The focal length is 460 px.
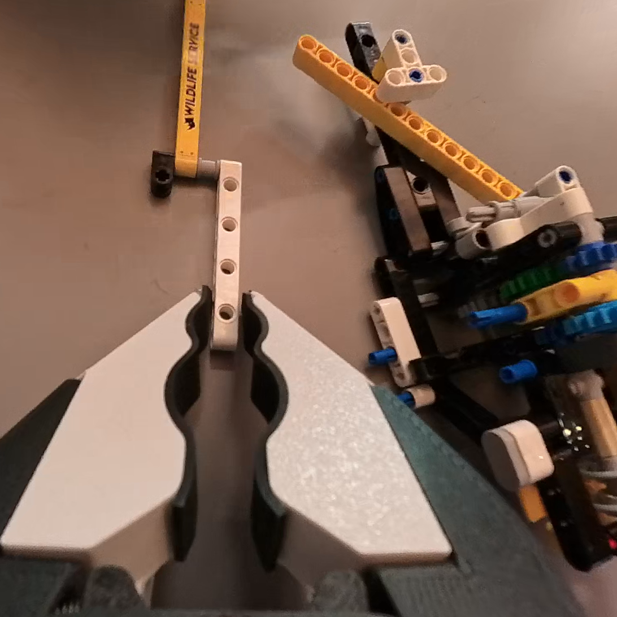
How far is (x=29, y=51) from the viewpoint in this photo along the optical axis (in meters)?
0.160

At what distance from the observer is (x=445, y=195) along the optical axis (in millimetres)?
180

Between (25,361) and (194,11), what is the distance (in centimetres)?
15.1

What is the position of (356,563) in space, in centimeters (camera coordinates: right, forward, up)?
(0.6, 6.3, -3.5)

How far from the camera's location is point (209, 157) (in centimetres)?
17.2

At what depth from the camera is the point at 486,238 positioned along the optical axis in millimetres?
158

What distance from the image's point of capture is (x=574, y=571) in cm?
16.7

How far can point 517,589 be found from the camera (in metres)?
0.063

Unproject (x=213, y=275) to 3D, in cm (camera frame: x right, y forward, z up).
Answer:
(-3.4, 15.5, 1.1)

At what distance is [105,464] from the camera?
70 mm

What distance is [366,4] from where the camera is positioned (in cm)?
22.6

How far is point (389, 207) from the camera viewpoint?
178mm

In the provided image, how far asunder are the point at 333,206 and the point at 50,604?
0.521 feet

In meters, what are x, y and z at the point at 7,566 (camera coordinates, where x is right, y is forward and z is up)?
(-0.041, 0.053, -0.035)
